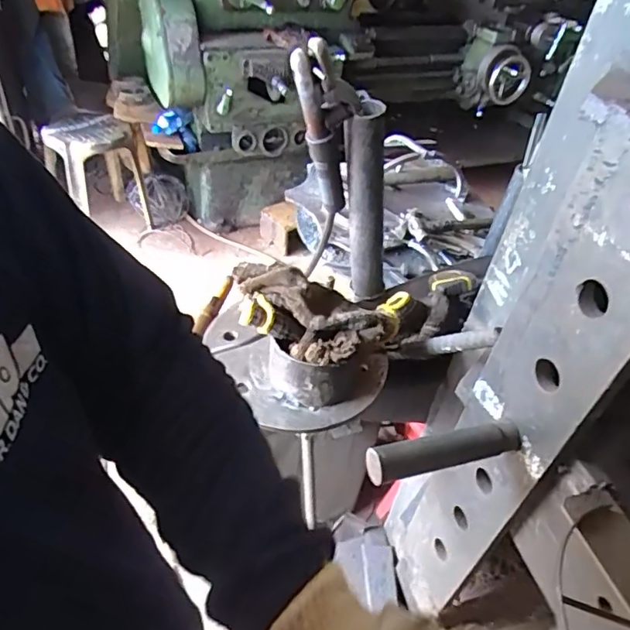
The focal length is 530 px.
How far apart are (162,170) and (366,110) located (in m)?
2.041

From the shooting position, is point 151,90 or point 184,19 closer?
point 184,19

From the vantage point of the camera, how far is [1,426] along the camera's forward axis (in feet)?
0.715

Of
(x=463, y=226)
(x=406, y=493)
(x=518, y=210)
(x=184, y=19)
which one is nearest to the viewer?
(x=518, y=210)

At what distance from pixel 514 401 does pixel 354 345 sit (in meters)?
0.176

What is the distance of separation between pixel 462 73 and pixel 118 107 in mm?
1448

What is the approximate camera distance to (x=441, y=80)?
2.347 m

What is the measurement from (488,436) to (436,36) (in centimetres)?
215.8

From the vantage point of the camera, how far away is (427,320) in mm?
759

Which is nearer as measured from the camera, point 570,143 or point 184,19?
point 570,143

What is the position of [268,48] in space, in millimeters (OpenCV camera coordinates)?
(-169, -977, 1952)

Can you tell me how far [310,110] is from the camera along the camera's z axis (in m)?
0.591

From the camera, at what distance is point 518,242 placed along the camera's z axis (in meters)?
0.614

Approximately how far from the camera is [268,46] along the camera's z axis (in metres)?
1.950

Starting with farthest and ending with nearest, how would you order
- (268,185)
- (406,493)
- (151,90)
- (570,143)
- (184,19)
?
(268,185) > (151,90) > (184,19) > (406,493) > (570,143)

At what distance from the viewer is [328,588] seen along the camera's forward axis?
279 millimetres

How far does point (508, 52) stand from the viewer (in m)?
2.132

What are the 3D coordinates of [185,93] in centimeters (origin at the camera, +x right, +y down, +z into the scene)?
(-47.4, -81.2, 195.0)

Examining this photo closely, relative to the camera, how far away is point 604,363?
42.0 centimetres

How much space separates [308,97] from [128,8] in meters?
1.924

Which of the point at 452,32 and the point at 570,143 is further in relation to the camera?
the point at 452,32

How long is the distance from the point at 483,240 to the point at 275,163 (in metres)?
1.556

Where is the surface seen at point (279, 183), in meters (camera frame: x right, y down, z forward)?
(-0.162, -0.593, 2.396)
